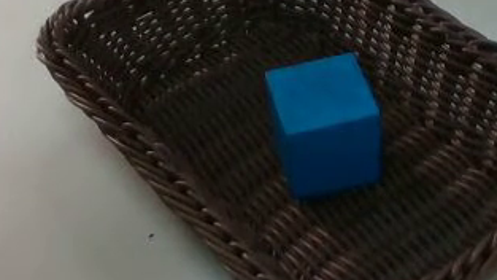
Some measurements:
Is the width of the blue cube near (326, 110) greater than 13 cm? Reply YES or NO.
NO
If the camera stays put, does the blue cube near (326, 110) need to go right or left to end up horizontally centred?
left
